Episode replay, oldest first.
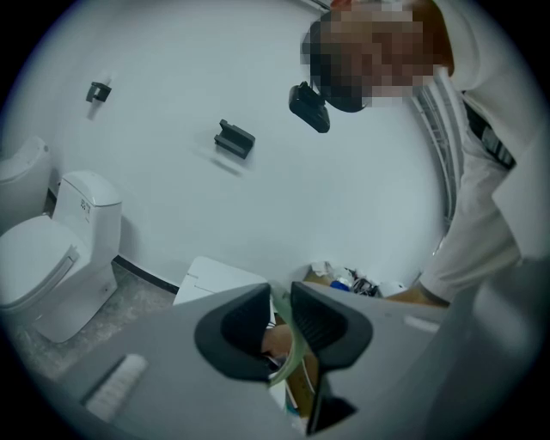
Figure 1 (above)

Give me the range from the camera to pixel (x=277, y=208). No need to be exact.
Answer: 714 millimeters.
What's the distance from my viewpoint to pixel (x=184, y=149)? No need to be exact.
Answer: 523 millimeters.
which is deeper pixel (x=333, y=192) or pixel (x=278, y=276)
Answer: Pixel (x=278, y=276).
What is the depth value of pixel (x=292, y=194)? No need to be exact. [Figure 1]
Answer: 707 millimeters.
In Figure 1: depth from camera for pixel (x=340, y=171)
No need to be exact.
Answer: 715 millimeters.
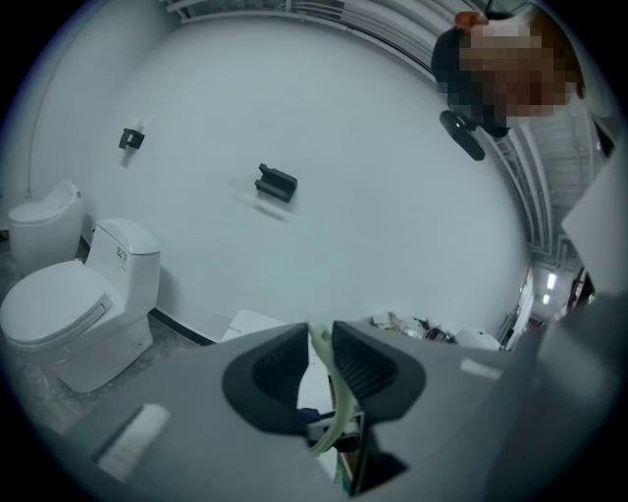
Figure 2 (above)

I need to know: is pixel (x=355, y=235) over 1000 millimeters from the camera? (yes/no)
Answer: No.
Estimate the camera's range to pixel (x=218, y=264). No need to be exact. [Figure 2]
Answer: 686 millimeters.
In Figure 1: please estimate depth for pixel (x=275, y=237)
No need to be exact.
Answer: 769 millimeters.
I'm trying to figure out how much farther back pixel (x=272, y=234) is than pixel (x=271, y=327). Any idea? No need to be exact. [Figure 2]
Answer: 103 millimeters.
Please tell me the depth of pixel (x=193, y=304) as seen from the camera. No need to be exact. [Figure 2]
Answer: 699 millimeters.
